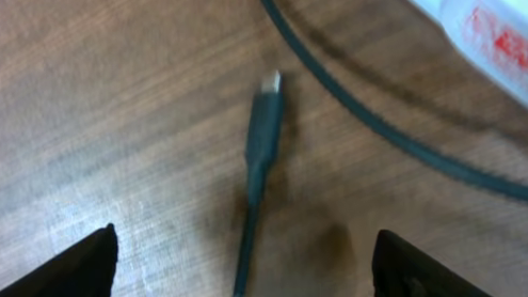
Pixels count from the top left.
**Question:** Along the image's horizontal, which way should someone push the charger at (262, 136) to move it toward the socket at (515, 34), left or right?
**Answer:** right

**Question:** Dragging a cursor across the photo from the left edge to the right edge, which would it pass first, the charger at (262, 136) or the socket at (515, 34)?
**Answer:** the charger

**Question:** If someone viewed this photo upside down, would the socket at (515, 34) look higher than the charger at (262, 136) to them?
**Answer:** no

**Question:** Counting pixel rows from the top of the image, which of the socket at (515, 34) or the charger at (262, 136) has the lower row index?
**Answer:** the socket

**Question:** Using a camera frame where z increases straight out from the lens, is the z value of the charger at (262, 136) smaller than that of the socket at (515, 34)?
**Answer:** no

